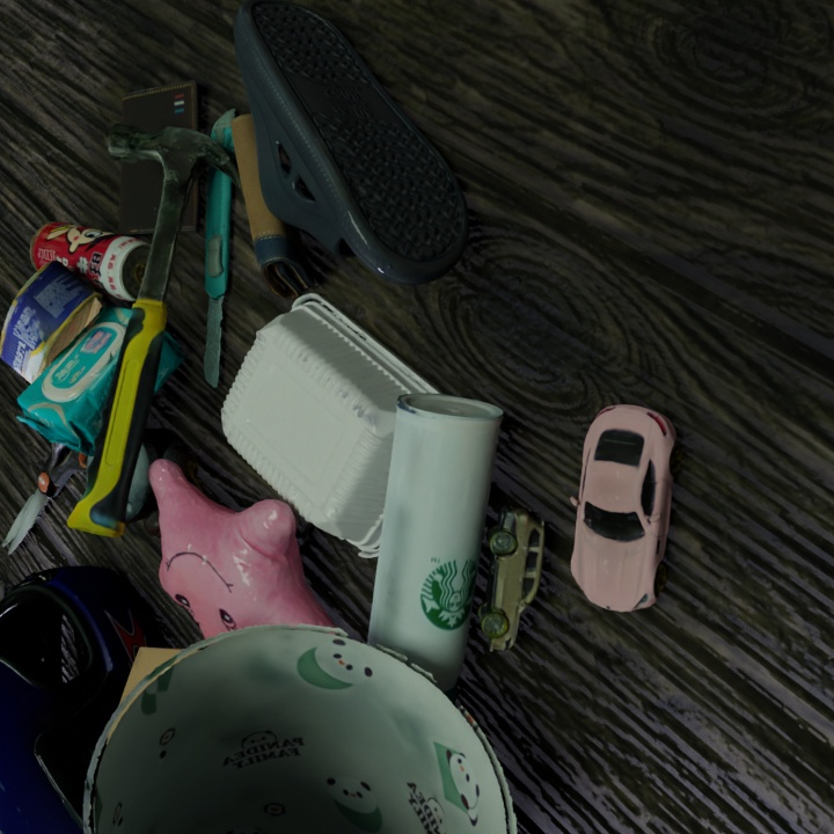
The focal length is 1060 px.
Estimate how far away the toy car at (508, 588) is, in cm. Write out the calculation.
Edge pixels: (518, 508), (500, 651)
Physical size across the line of sight ≈ 9.0 cm
Apparent size = √((518 − 500)² + (651 − 508)²) = 144 px
Depth = focal length × physical size / apparent size = 1060 × 9.0 / 144 = 66.2 cm
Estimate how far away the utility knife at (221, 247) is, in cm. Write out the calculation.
Edge pixels: (223, 114), (211, 386)
Physical size across the line of sight ≈ 22.0 cm
Apparent size = √((223 − 211)² + (386 − 114)²) = 272 px
Depth = focal length × physical size / apparent size = 1060 × 22.0 / 272 = 85.7 cm
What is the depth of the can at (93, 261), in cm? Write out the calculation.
Edge pixels: (31, 244), (144, 273)
Physical size across the line of sight ≈ 10.2 cm
Apparent size = √((144 − 31)² + (273 − 244)²) = 117 px
Depth = focal length × physical size / apparent size = 1060 × 10.2 / 117 = 92.4 cm
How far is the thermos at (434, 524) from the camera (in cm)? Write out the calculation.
Edge pixels: (451, 396), (410, 661)
Physical size across the line of sight ≈ 17.3 cm
Apparent size = √((451 − 410)² + (661 − 396)²) = 268 px
Depth = focal length × physical size / apparent size = 1060 × 17.3 / 268 = 68.4 cm
